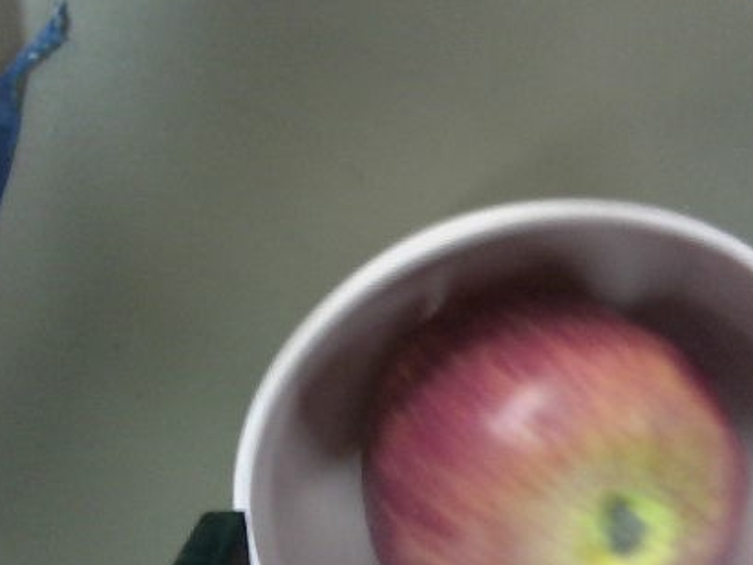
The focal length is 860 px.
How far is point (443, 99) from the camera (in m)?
0.191
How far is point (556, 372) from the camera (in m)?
0.156
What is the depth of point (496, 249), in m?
0.183
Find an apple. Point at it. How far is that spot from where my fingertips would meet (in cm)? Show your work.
Where the fingertips would meet: at (502, 541), depth ≈ 15.9 cm
Apple: at (554, 469), depth ≈ 15.2 cm
Ahead = object depth - fingertip depth = 15.2 - 15.9 = -0.7 cm
Right of the fingertips ≈ 0.9 cm
Down from the fingertips ≈ -1.5 cm
Straight-line distance = √(ahead² + right² + down²) = √((-0.7)² + 0.9² + (-1.5)²) = 1.9 cm
